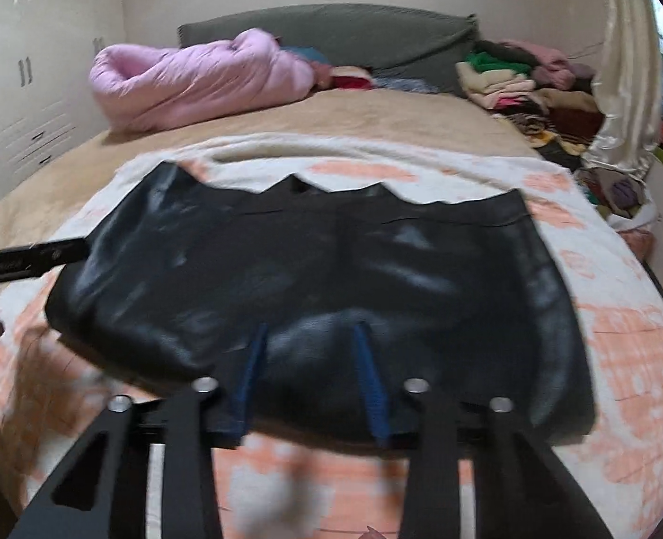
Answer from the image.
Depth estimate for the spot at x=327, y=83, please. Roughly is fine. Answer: Approximately 126 centimetres.
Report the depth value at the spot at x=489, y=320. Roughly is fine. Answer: Approximately 17 centimetres.
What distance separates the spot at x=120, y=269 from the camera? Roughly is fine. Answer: Approximately 21 centimetres.
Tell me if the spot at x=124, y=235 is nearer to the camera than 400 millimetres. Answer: Yes.
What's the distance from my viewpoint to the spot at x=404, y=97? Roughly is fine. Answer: Approximately 118 centimetres.
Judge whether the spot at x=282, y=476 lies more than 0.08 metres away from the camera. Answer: Yes.
